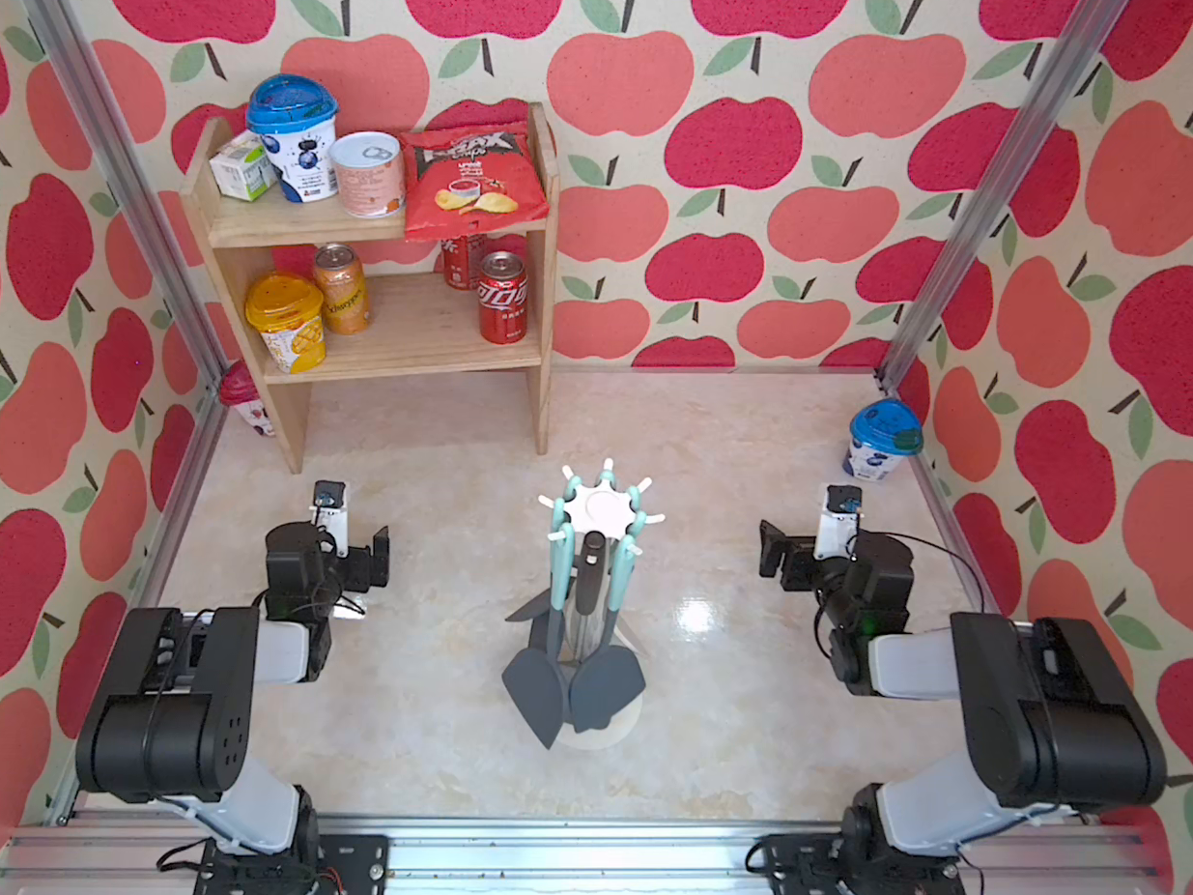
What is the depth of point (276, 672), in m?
0.638
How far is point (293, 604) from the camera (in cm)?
75.1
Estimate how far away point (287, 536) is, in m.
0.764
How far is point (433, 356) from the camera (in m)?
0.963
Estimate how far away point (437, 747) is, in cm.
84.4
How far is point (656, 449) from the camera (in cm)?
113.2
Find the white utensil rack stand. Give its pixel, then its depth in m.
(595, 540), 0.546 m
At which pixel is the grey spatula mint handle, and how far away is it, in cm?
(614, 679), 77.4 cm
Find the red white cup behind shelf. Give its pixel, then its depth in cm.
(238, 389), 107.0 cm
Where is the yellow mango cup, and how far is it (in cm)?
(293, 335), 88.0 cm
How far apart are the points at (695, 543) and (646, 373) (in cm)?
36.4
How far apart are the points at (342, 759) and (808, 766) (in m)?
0.550
